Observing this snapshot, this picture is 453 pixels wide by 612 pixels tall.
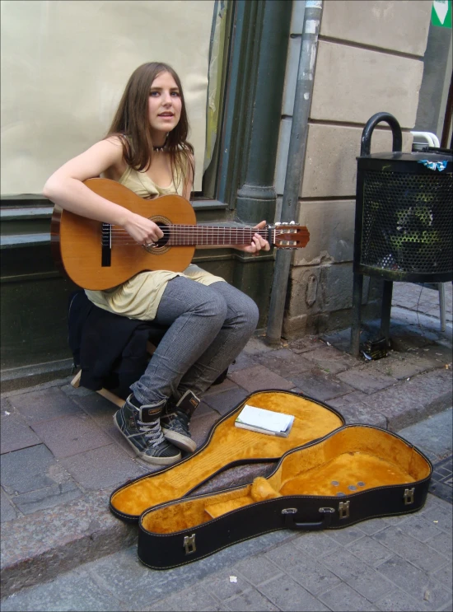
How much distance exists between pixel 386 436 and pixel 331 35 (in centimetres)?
233

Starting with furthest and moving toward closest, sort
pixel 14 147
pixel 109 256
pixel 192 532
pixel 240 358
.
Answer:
pixel 240 358 → pixel 14 147 → pixel 109 256 → pixel 192 532

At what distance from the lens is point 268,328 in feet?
13.6

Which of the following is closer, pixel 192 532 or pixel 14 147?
pixel 192 532

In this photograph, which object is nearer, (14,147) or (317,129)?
(14,147)

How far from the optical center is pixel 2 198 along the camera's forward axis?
3.19 metres

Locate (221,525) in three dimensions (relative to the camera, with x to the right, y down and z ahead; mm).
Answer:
(-16, 781, 2320)

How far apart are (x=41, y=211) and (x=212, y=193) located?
115 cm

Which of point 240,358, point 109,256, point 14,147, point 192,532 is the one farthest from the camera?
point 240,358

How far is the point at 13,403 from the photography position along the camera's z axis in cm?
314

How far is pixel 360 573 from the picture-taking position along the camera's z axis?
2.33 m

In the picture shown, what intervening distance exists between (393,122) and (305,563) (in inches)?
105

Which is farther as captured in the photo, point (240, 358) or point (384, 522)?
point (240, 358)

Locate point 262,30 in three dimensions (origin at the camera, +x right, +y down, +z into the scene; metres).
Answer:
(0.21, -1.58, 3.76)

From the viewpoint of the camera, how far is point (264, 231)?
3096 millimetres

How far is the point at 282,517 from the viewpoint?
8.14ft

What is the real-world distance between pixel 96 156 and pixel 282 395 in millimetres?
1477

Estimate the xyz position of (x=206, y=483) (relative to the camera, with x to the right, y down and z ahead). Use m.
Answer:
(-0.08, 0.71, 2.62)

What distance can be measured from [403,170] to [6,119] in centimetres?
206

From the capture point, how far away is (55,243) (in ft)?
8.56

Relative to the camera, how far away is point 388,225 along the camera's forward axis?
3670 millimetres

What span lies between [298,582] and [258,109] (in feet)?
8.69

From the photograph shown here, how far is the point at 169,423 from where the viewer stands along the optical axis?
9.32ft
